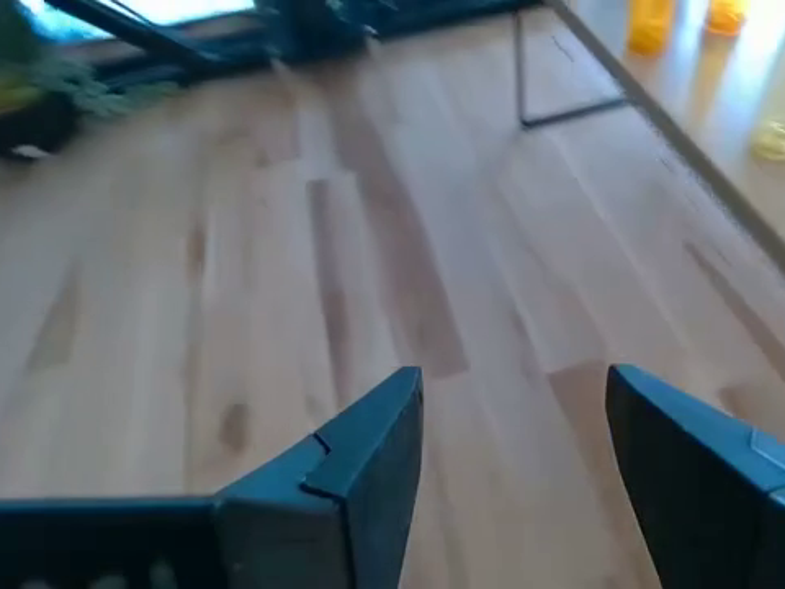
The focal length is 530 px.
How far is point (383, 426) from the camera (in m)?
0.076
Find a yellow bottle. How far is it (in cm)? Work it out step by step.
Pixel: (653, 41)
Edge pixels: (630, 26), (671, 28)
Span in pixels = sqrt((671 - 630)**2 + (28 - 26)**2) = 41 px
Physical span ~ 2.1 cm
Distance from the camera = focal length * physical span / span in pixels = 530 * 2.1 / 41 = 27.1 cm
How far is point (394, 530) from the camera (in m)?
0.081
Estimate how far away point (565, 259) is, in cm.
38.9
